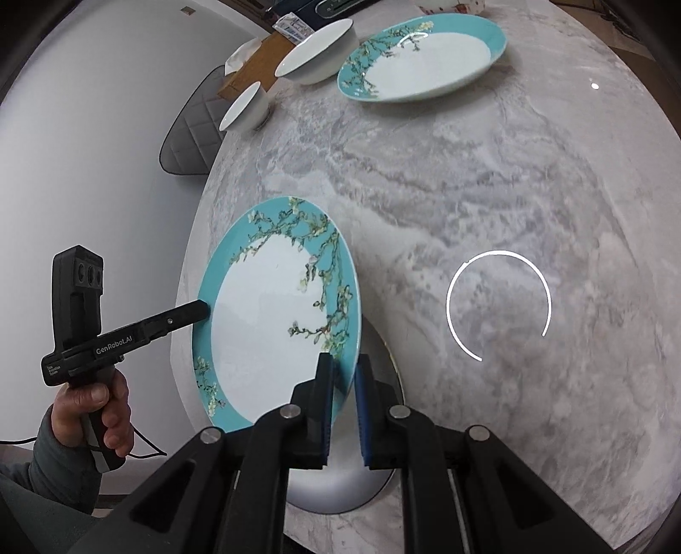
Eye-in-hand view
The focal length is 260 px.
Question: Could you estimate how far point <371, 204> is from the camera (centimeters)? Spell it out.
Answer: Twenty-one centimetres

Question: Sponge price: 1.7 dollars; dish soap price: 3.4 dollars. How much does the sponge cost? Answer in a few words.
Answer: 1.7 dollars

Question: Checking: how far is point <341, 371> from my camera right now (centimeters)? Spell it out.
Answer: Twelve centimetres

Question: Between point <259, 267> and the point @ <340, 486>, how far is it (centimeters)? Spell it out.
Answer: Eighteen centimetres

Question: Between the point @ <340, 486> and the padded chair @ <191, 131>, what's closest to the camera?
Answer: The point @ <340, 486>

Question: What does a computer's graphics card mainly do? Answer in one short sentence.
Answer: It produces the images shown on the screen.

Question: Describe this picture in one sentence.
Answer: Black grippers hold a decorated plate over a marbled table that also has bowls and other dishes on it.

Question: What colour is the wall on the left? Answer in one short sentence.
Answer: The wall is white or light grey.

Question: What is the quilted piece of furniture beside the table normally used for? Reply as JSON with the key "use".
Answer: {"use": "sitting on"}

